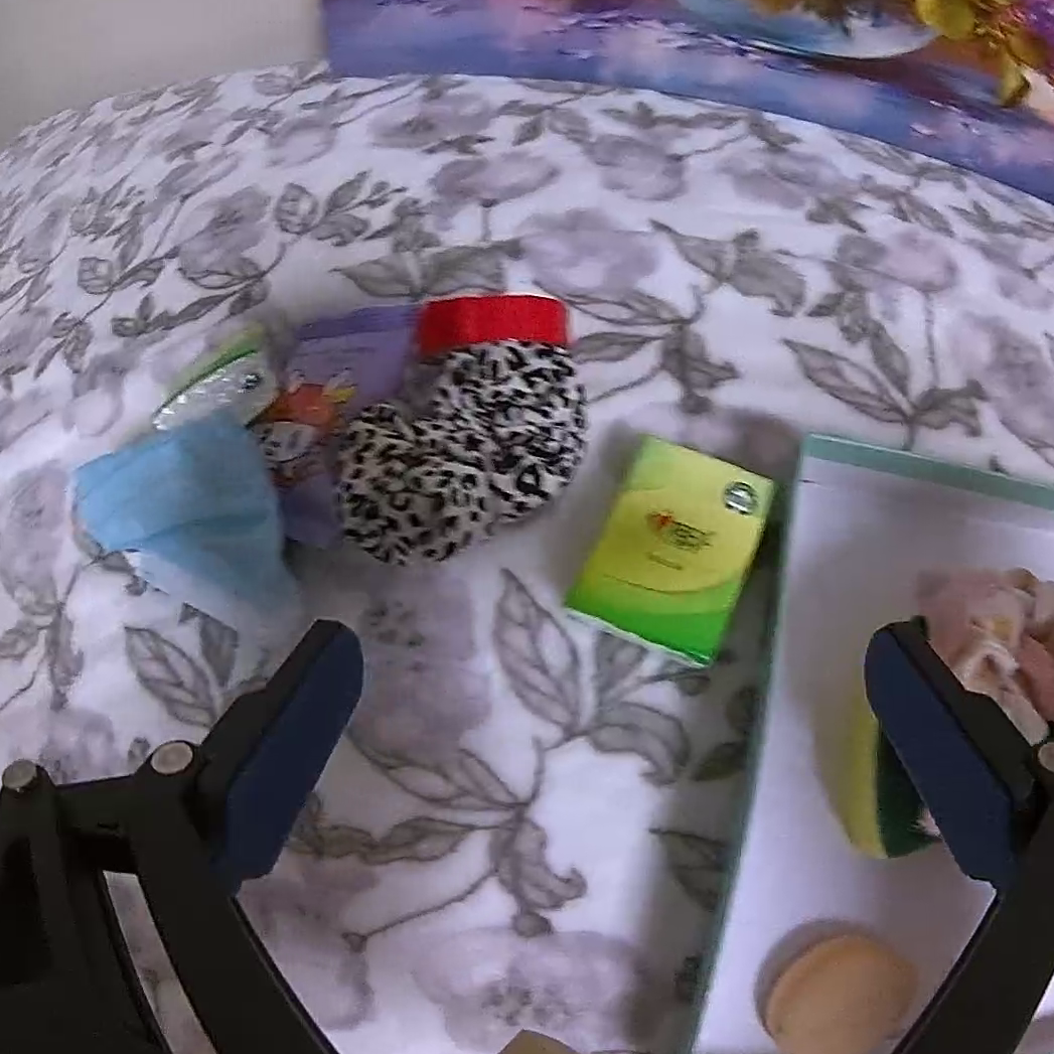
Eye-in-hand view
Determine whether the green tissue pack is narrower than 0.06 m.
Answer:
yep
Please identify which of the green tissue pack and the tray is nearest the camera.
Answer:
green tissue pack
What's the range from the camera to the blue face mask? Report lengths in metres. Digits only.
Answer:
0.157
